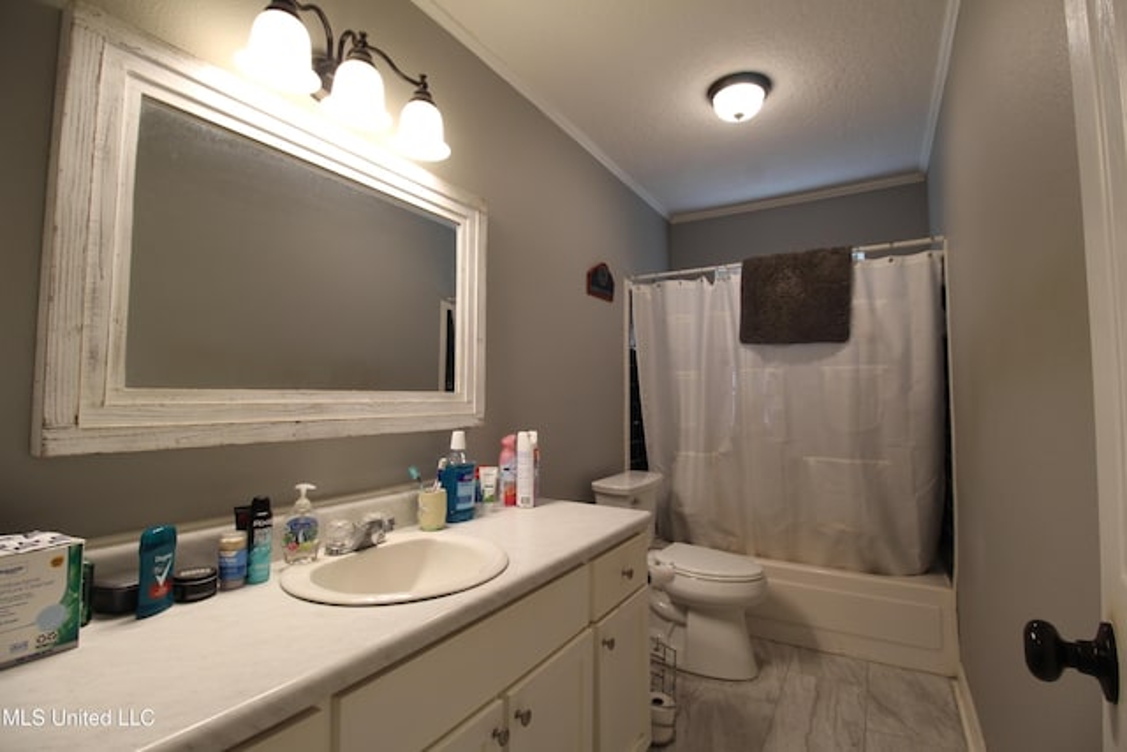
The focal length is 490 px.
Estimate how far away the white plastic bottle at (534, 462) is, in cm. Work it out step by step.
Edge pixels: (530, 430), (534, 505)
Real span ≈ 23.7 cm
Apparent span = sqrt((534 - 530)^2 + (505 - 430)^2) = 75 px
Distance from the camera = focal length * real span / apparent span = 490 * 23.7 / 75 = 154.8 cm
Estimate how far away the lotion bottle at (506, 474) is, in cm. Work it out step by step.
Edge pixels: (507, 434), (507, 506)
Real span ≈ 22.5 cm
Apparent span = 506 - 434 = 72 px
Distance from the camera = focal length * real span / apparent span = 490 * 22.5 / 72 = 153.1 cm
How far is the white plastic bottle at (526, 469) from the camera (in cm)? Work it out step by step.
Edge pixels: (526, 430), (526, 508)
Real span ≈ 23.8 cm
Apparent span = 508 - 430 = 78 px
Distance from the camera = focal length * real span / apparent span = 490 * 23.8 / 78 = 149.5 cm
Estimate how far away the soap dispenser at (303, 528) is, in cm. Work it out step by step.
Edge pixels: (299, 482), (301, 562)
Real span ≈ 16.4 cm
Apparent span = sqrt((301 - 299)^2 + (562 - 482)^2) = 80 px
Distance from the camera = focal length * real span / apparent span = 490 * 16.4 / 80 = 100.4 cm
